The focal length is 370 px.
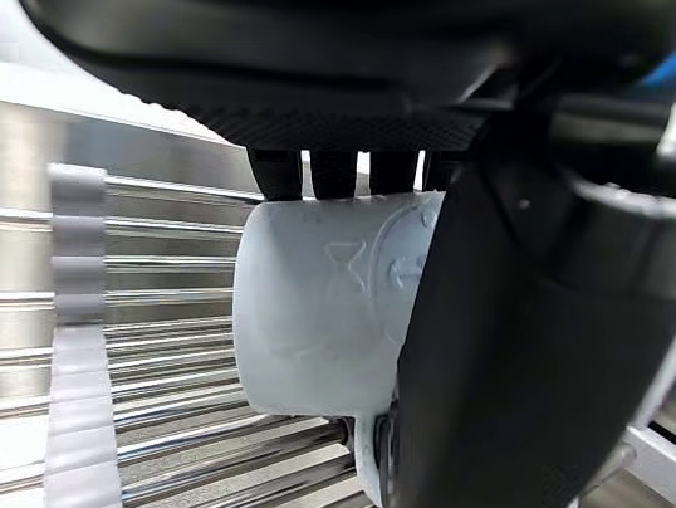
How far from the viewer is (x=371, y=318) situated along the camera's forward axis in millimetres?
90

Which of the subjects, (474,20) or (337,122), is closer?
(474,20)

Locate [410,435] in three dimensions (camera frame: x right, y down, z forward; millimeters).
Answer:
(13, 32, 64)

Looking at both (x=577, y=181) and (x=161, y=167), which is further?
(x=161, y=167)

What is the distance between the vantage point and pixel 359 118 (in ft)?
0.21

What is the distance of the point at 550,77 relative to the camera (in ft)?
0.15

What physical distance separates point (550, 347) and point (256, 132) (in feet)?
0.21

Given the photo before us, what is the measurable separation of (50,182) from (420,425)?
0.712ft

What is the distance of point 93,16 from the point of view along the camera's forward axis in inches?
1.76

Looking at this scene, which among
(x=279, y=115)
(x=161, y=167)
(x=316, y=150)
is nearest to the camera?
(x=279, y=115)

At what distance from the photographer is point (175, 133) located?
0.23m

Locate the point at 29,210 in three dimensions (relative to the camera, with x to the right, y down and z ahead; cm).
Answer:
(-15.7, -2.2, 19.8)

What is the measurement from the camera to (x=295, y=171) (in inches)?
4.75

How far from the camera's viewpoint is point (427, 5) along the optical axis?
0.130 feet

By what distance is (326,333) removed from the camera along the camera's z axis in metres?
0.09

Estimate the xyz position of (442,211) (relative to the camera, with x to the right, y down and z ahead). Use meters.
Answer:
(0.017, -0.007, 0.057)

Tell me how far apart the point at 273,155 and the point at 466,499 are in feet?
0.32

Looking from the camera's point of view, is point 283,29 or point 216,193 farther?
point 216,193

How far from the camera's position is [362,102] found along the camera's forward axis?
54 mm

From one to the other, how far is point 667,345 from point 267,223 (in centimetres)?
8.7

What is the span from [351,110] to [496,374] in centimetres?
4.4

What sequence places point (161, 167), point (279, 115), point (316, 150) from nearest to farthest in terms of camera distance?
point (279, 115) → point (316, 150) → point (161, 167)
